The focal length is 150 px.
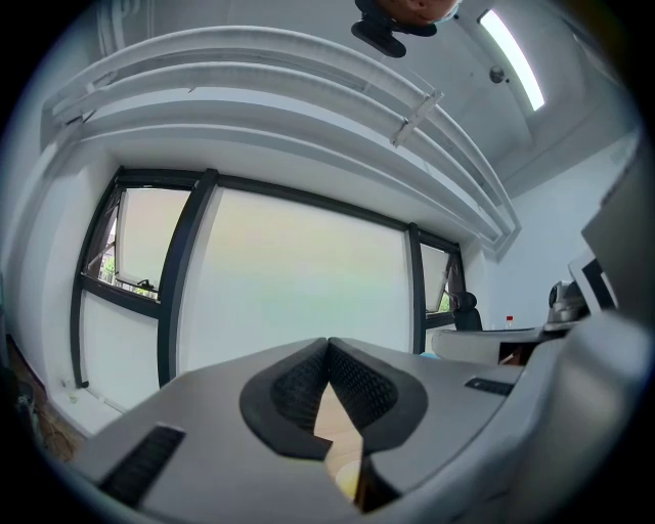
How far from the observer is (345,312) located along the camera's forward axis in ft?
2.993

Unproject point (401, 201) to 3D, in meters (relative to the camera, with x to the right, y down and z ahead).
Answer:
(0.526, -0.412, 0.976)

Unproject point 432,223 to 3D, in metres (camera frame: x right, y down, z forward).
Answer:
(0.946, -0.326, 1.201)

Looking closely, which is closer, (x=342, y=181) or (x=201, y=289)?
(x=201, y=289)

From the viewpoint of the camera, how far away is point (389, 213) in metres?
1.137

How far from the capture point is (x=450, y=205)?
1.164m

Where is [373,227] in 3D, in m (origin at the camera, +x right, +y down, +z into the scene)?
(0.364, -0.253, 1.159)

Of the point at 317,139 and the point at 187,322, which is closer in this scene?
the point at 187,322

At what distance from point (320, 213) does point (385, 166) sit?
55.8 cm

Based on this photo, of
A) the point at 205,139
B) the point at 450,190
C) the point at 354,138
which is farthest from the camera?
the point at 450,190

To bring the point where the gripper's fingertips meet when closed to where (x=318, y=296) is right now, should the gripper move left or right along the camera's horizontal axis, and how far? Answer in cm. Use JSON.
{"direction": "left", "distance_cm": 5.1}

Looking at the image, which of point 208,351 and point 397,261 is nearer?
point 208,351

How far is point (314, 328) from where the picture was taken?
2.712ft

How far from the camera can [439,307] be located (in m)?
1.422

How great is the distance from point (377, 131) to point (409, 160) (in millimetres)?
340

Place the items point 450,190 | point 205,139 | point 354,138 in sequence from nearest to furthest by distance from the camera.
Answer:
point 205,139, point 354,138, point 450,190

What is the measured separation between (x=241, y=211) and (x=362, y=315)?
1001 mm

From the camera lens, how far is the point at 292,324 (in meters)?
0.790

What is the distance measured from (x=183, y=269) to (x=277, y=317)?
554 mm

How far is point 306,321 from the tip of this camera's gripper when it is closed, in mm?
776

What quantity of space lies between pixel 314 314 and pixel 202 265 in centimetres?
68.0

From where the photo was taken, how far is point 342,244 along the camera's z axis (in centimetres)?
102.3

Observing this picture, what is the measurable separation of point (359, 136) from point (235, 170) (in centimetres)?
76.1

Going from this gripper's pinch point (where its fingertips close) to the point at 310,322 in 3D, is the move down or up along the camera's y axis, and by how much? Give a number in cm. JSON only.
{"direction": "down", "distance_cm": 29.9}

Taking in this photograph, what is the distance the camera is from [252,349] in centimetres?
68.6

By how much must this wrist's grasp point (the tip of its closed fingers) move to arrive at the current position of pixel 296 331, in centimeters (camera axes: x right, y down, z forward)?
(-17.1, 33.3, 67.8)

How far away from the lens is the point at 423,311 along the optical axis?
103.3 cm
